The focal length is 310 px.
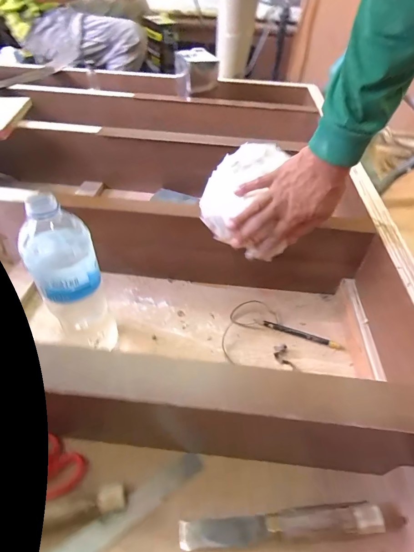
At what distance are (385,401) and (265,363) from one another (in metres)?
0.21

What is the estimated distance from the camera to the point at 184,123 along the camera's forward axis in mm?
917

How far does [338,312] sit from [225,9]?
100.5cm

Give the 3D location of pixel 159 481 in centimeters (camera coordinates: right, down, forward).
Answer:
(-5.7, 24.6, 36.6)

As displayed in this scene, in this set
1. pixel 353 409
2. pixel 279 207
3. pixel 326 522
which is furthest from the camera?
pixel 279 207

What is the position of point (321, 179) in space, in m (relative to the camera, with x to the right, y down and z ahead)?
(0.156, -0.131, 0.417)

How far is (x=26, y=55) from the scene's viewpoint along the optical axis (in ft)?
3.76

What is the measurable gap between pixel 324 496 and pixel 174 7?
2.39 meters

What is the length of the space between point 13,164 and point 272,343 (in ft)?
2.25

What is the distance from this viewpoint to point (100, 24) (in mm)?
1146

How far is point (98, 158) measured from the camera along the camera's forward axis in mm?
740

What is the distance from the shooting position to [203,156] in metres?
0.73

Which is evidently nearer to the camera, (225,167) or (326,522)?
(326,522)

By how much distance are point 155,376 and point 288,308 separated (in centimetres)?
33.1

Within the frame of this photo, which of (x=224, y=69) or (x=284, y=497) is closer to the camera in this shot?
(x=284, y=497)

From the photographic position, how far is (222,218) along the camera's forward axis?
19.05 inches

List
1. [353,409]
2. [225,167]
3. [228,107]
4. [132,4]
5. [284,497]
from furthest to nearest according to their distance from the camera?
1. [132,4]
2. [228,107]
3. [225,167]
4. [284,497]
5. [353,409]

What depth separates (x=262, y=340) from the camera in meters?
0.51

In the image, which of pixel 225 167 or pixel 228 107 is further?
pixel 228 107

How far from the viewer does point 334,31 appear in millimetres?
1872

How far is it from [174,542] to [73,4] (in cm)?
161.2

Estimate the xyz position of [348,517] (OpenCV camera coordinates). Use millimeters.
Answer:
(145, 249, 316)

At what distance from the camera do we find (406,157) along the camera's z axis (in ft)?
4.91
